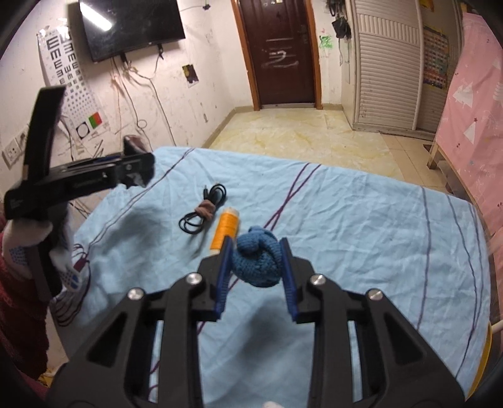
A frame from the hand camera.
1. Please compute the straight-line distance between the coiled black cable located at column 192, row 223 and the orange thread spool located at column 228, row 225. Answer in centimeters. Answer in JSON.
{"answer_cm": 4.1}
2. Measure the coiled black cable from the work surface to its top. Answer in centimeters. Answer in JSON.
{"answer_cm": 1.8}
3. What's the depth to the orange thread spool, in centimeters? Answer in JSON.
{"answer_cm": 18.2}
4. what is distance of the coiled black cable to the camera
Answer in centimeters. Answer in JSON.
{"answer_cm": 19.4}
